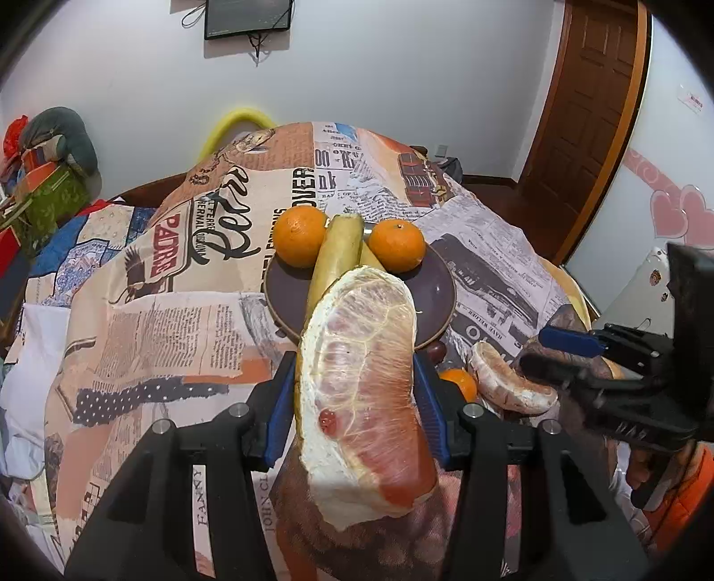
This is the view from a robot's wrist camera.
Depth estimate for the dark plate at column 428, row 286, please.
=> 11.3 inches
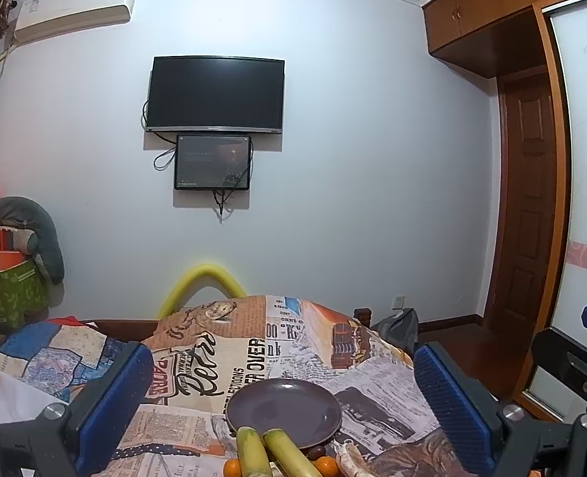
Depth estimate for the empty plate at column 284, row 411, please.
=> 19.4 inches
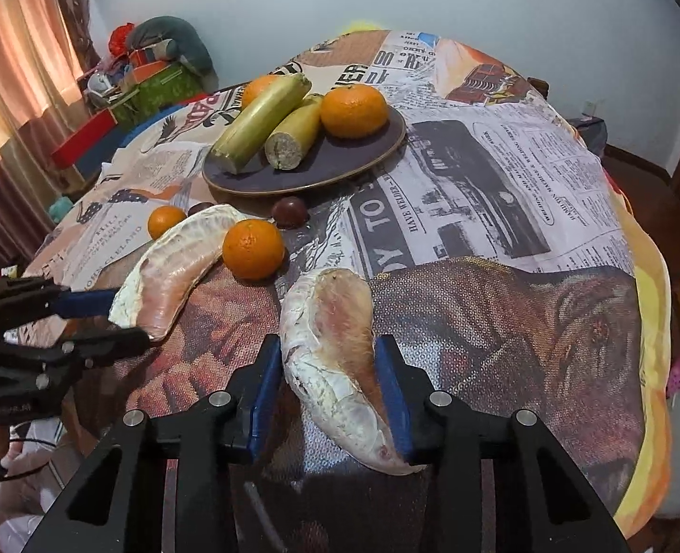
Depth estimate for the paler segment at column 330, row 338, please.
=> 4.5 inches
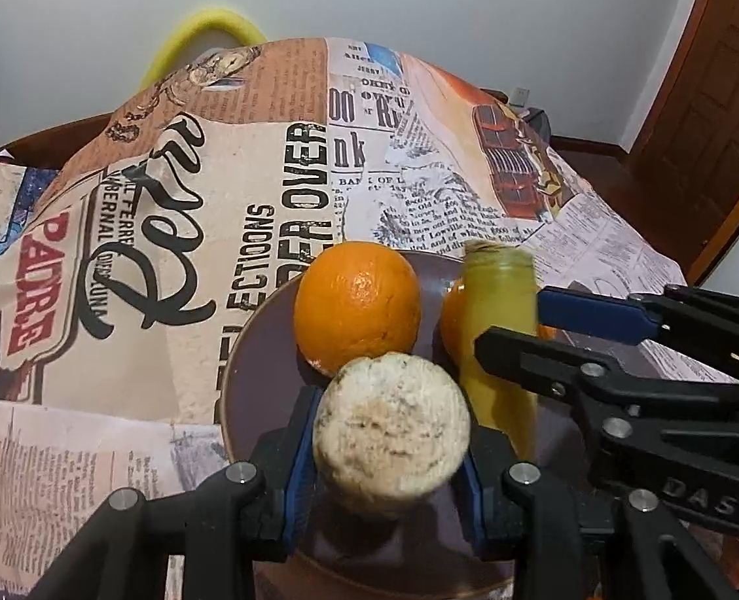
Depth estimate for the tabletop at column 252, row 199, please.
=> 12.9 inches
